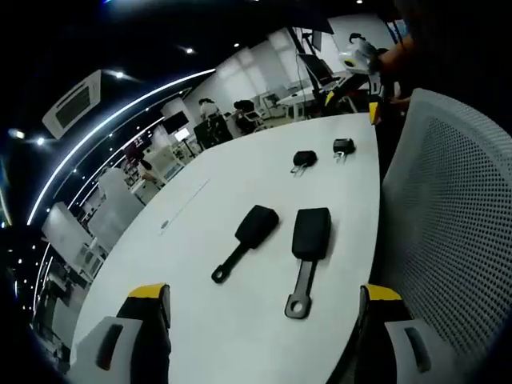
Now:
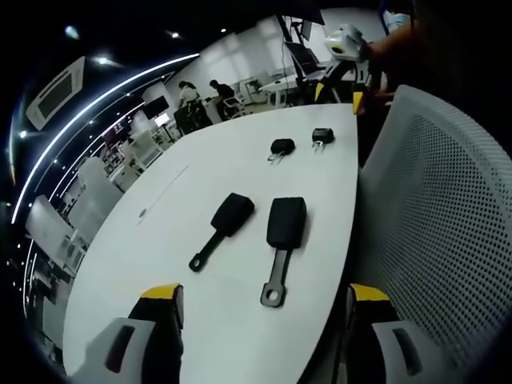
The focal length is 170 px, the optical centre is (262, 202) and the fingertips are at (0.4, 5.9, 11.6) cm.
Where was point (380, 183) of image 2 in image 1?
[402, 191]
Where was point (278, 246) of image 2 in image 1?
[303, 258]
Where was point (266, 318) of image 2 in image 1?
[289, 330]
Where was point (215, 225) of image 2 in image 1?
[239, 237]
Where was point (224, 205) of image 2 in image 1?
[248, 217]
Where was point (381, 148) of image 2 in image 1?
[400, 154]
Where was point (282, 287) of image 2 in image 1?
[307, 298]
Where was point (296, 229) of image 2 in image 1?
[321, 239]
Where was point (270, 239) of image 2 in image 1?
[296, 250]
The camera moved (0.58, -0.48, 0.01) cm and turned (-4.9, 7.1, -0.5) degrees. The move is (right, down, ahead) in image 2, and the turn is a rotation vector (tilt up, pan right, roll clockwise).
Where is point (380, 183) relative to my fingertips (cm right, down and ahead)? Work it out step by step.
Match in image 1: (402, 191)
Lens distortion: too large to triangulate
Depth ~ 20.7 cm
Right of the camera ~ 17.6 cm
Down from the camera ~ -2.9 cm
Offset = (right, down, depth) - fingertips = (17.6, -2.9, 20.7) - (0.4, 5.9, 11.6) = (17.2, -8.8, 9.1) cm
Between the fingers? no
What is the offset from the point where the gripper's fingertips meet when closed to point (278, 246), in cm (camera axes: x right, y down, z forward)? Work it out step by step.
Match in image 1: (303, 258)
Lens distortion: small
Without the rotation = (303, 258) rotated by (4.9, -7.1, 0.5) degrees = (280, 242)
Shift in y = 242 - 246 = -4 px, too small to triangulate
Depth ~ 23.0 cm
Right of the camera ~ 2.3 cm
Down from the camera ~ 6.1 cm
Offset = (right, down, depth) - fingertips = (2.3, 6.1, 23.0) - (0.4, 5.9, 11.6) = (1.9, 0.2, 11.4) cm
Between the fingers? no
